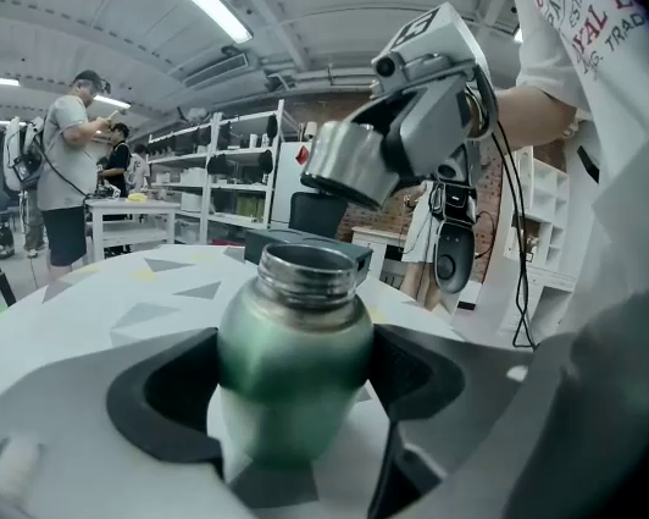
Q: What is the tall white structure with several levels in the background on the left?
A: It is a shelving unit with things stored on it.
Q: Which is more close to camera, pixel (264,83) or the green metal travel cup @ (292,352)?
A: The green metal travel cup @ (292,352)
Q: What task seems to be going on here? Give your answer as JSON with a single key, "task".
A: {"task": "taking the lid off a bottle or putting it back on, using two grippers"}
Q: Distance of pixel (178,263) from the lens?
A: 0.29 m
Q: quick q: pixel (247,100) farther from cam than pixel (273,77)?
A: Yes
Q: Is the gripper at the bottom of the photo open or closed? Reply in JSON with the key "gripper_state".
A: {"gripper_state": "open"}
